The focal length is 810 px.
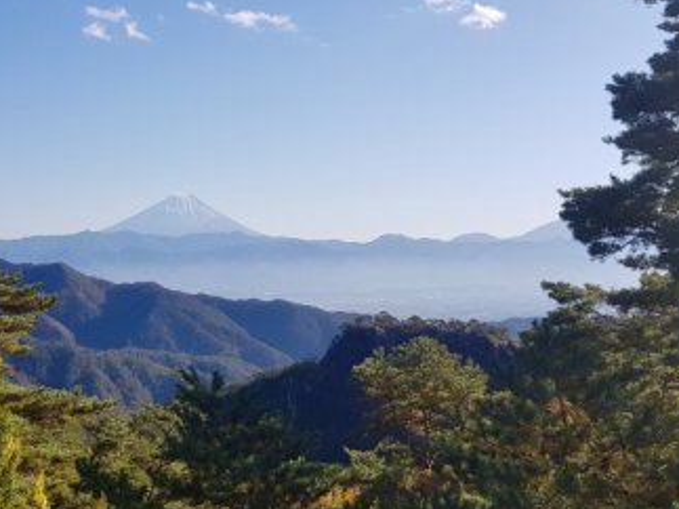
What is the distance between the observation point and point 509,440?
47.9ft

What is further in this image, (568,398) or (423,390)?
(423,390)

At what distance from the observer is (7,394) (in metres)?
18.9

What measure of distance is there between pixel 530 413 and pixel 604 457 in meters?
2.12

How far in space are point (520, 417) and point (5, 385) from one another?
12016 mm

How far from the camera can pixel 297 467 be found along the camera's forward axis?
1421 centimetres

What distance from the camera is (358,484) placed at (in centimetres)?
1650

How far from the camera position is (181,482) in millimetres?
13891

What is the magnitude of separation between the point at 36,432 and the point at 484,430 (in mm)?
12833

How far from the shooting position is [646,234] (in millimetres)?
15751

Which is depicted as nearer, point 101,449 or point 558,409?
point 558,409

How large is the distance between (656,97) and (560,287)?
3.95 m

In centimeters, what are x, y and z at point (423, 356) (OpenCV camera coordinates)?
(257, 320, 2524)

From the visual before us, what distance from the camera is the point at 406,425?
24831mm

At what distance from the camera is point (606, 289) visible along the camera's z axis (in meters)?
17.3

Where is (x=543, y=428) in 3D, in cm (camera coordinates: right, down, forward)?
(369, 319, 1495)

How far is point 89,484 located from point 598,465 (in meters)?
9.23

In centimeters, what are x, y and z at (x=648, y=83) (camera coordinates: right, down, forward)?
(566, -312, 1593)

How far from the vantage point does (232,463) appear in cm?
1370

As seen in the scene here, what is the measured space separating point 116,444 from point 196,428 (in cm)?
1411
